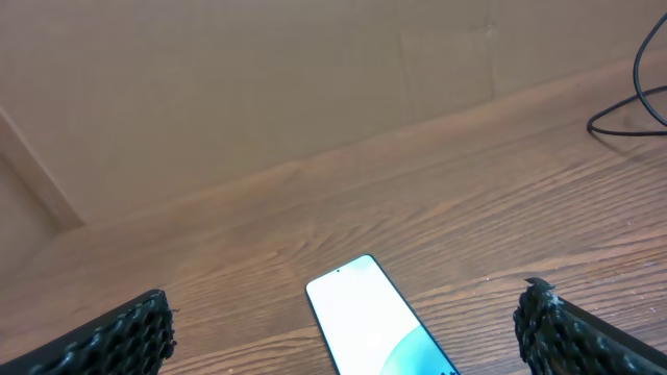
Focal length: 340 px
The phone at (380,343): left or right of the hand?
Right
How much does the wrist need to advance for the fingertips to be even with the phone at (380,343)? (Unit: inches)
~4.3 in
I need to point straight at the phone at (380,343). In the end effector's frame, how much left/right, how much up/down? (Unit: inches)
Right: 1.4 in / down: 5.8 in
